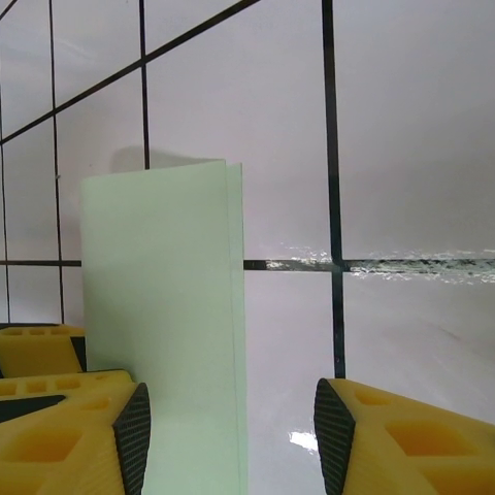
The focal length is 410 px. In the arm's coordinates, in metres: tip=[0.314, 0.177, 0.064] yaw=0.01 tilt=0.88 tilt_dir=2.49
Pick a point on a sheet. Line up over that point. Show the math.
Sheet: pixel (162, 289)
Where the gripper would land: (345, 359)
Error right in the image ≈ -0.088 m
Error up in the image ≈ 0.021 m
Image right, in the arm's axes = (cos(yaw), sin(yaw)) = (cos(0.01), sin(0.01)) = (1.000, 0.010)
Image up, in the arm's axes = (-sin(yaw), cos(yaw)) = (-0.010, 1.000)
Move = error right × image right + error up × image up = -0.088 × (1.000, 0.010) + 0.021 × (-0.010, 1.000) = (-0.088, 0.020) m
Goal = tip + move = (0.314, 0.177) + (-0.088, 0.020) = (0.226, 0.197) m
Distance to move = √((-0.088)² + 0.020²) = 0.090 m
Lined up to begin with (within 0.02 m)? 0.090 ≥ 0.02, so no
